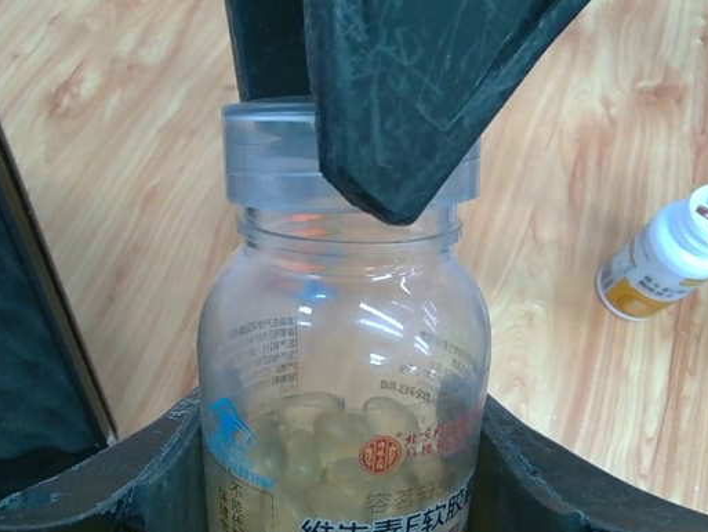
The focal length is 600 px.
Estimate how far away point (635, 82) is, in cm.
50.5
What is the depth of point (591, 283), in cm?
42.8
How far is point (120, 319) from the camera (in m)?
0.39
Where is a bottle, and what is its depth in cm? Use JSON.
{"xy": [345, 325], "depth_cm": 8.8}
